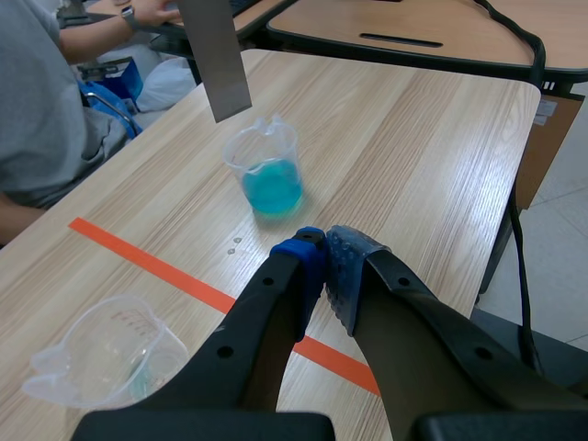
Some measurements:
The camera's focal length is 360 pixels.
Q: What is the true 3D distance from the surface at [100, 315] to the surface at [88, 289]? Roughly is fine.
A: Close to 15 centimeters.
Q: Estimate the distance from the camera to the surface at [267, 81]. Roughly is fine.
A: I'd say 70 centimeters.
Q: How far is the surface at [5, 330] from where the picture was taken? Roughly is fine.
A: The camera is 43 centimeters from the surface at [5, 330].
